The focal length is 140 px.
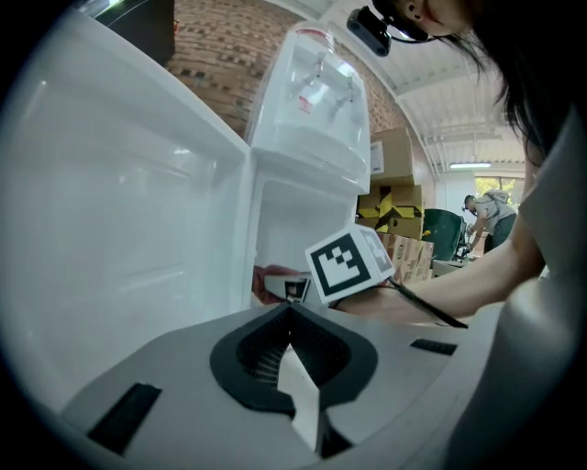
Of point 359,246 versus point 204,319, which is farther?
point 204,319

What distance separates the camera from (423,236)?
48.9cm

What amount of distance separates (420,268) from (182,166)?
0.919 m

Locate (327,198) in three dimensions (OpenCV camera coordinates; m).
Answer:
(0.081, -0.082, 0.322)

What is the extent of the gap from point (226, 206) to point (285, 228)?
0.910ft

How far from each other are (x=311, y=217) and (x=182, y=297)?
40.2 cm

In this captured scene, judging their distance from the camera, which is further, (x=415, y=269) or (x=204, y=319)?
(x=415, y=269)

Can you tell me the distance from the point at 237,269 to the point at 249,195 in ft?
0.370

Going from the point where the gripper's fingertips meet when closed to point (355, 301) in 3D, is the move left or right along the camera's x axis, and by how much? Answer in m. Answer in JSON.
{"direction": "right", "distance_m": 0.064}

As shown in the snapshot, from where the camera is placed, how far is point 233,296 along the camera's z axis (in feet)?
0.622

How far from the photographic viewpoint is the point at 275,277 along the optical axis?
205 mm

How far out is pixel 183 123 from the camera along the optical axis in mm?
83

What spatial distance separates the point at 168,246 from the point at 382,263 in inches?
8.89

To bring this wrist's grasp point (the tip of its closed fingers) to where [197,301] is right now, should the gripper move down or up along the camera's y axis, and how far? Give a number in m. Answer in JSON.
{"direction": "down", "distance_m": 0.040}

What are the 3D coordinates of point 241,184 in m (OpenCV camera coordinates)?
(-0.072, -0.066, 0.178)

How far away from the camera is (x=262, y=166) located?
21.6cm

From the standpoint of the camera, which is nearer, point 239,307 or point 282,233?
point 239,307

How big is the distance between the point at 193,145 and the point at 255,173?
0.103 metres

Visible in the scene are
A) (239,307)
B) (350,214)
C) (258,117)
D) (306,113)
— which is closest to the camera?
(258,117)

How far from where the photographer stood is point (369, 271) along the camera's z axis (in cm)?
11.2

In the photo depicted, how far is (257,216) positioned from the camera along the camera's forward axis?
0.758 ft

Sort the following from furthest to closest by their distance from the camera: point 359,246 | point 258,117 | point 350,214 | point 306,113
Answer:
1. point 350,214
2. point 306,113
3. point 258,117
4. point 359,246

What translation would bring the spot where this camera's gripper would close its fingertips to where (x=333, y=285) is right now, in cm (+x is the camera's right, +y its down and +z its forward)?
(2.9, -0.3, 1.5)

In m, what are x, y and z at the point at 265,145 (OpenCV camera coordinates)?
(-0.043, -0.130, 0.184)

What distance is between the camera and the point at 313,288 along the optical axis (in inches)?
5.69

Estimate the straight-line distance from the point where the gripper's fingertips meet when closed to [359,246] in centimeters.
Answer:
6.8

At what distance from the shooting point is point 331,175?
0.260m
